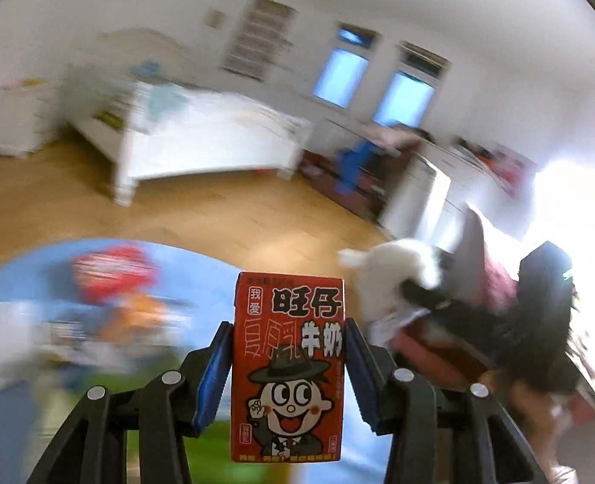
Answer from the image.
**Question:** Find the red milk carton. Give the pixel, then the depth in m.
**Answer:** (288, 368), 0.1 m

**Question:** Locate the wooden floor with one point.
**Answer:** (208, 215)

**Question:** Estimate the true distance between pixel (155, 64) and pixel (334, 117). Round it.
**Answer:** Around 2.5 m.

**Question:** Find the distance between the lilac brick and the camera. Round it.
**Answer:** I can't answer that: there isn't a lilac brick in the photo.

